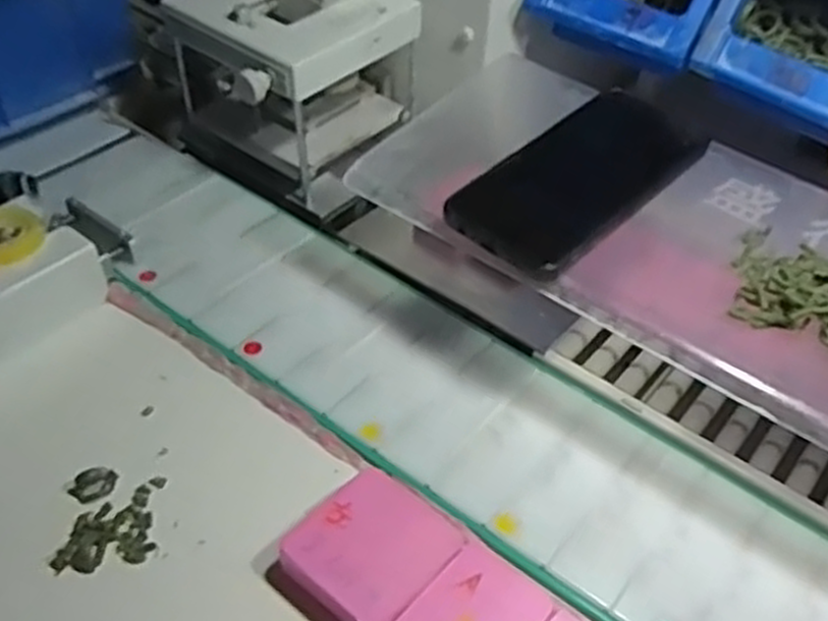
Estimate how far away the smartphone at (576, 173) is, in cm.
46.6
